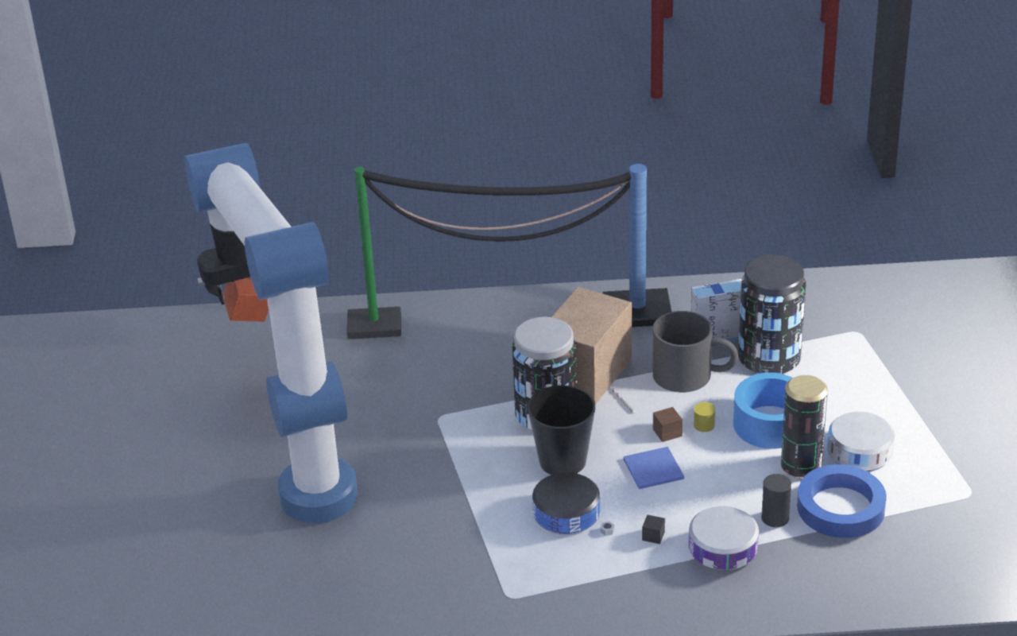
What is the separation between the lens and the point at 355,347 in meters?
2.785

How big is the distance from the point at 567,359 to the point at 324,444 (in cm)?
33.9

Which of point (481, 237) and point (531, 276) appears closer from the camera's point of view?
point (481, 237)

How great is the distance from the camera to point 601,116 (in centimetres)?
441.8

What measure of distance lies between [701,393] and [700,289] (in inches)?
5.76

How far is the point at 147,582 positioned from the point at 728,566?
2.333ft

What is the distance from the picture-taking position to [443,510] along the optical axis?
8.224 ft

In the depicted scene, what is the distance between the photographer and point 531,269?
395.7cm

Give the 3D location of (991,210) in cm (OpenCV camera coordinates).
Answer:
(99.4, -22.2, 406.7)

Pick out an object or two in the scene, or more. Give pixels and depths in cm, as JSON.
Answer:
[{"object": "cylinder", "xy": [704, 416], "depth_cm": 259.4}, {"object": "mug", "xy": [686, 351], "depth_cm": 263.5}]

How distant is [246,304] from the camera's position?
106.72 inches

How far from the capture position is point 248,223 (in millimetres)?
2381

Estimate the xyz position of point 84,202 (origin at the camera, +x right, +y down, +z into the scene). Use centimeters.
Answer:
(-90.4, -24.7, 421.3)

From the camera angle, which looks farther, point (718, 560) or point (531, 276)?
point (531, 276)

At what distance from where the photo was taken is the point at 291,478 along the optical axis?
251.3 centimetres

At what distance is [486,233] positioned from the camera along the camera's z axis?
4065 millimetres

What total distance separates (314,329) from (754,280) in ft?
2.039

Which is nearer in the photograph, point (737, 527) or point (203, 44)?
point (737, 527)
